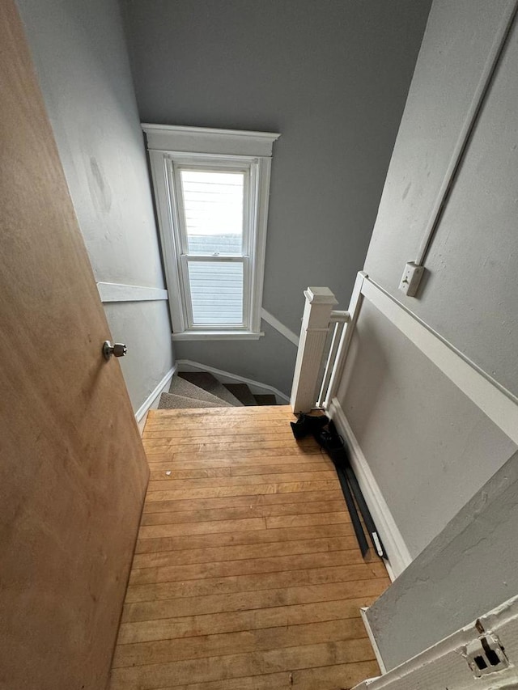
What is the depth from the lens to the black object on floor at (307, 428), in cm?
169.8
